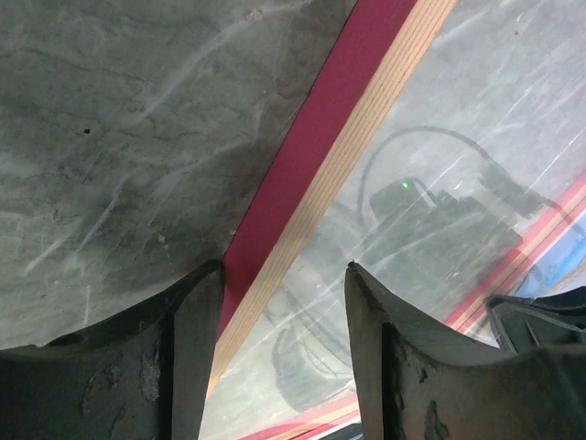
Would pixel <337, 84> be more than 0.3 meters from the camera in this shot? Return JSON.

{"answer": false}

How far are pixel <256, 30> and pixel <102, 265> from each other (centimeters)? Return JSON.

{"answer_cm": 8.5}

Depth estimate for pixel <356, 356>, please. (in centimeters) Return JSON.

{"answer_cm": 12.1}

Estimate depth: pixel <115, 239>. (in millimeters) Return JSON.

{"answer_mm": 123}

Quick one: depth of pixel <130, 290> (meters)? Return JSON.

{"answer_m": 0.140}

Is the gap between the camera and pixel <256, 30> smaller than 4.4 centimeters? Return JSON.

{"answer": false}

